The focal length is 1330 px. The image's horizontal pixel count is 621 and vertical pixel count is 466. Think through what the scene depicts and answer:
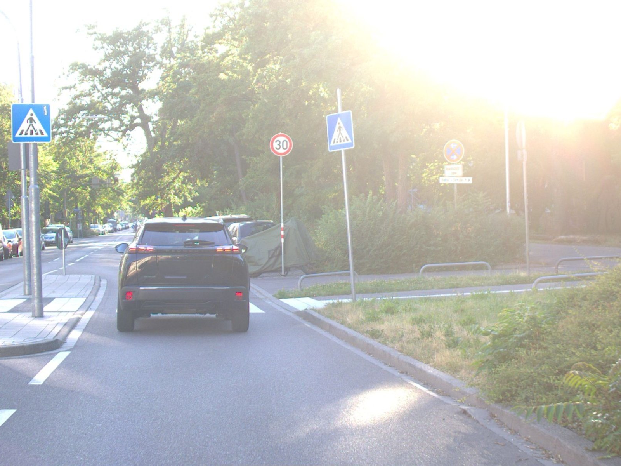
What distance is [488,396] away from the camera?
32.5 ft

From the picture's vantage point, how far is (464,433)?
29.6 feet

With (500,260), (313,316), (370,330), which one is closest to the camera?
(370,330)

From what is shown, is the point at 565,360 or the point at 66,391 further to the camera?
the point at 66,391

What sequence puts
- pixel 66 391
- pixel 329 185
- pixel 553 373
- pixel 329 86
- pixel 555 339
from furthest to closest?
pixel 329 185, pixel 329 86, pixel 66 391, pixel 555 339, pixel 553 373

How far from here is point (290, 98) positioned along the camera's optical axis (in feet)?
146

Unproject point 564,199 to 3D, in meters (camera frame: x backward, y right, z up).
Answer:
(-64.15, 12.25, 1.60)

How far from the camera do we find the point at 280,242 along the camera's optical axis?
1390 inches

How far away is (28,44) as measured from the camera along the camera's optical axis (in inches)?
1068

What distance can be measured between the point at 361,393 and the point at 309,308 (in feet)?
38.1

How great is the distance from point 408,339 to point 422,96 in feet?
65.7

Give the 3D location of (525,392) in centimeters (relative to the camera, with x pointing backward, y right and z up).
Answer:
(-959, 154, -114)

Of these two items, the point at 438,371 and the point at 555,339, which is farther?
the point at 438,371

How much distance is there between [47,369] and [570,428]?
5736 mm

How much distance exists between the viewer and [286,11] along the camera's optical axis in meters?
35.3

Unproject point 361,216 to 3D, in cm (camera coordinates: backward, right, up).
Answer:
(-3499, 135, 44)

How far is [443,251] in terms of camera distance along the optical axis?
34.4 meters

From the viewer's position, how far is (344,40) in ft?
110

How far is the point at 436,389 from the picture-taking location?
37.7ft

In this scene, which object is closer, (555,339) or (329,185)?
(555,339)

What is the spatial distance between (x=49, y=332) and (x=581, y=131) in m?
54.0

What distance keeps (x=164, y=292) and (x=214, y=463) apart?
9.02 metres

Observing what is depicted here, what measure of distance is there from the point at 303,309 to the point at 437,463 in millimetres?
14497
